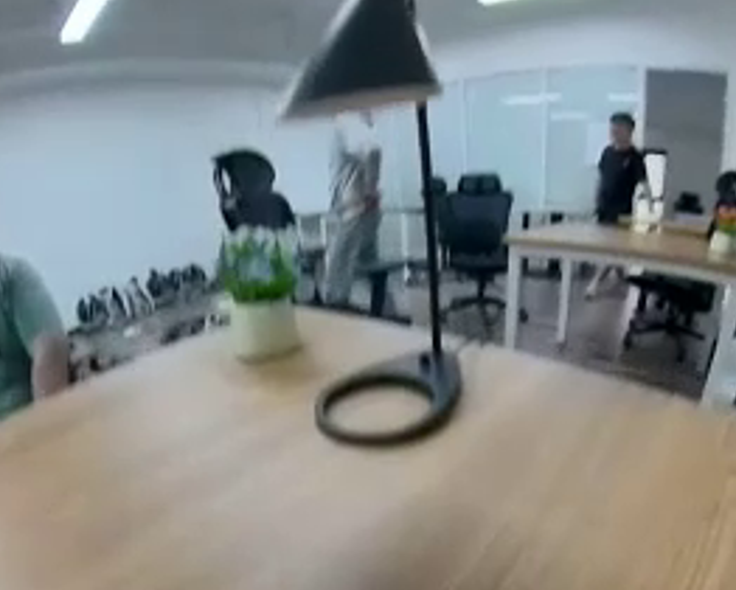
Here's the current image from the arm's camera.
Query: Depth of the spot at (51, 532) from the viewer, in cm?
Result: It's 27.3 cm away.
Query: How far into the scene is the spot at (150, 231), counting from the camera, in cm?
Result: About 505.3 cm from the camera.
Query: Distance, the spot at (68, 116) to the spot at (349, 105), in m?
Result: Around 5.600 m, point to point.
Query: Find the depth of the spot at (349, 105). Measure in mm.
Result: It's about 322 mm away.
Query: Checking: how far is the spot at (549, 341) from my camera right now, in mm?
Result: Estimated at 2758 mm.
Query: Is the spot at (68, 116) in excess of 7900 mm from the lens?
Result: no
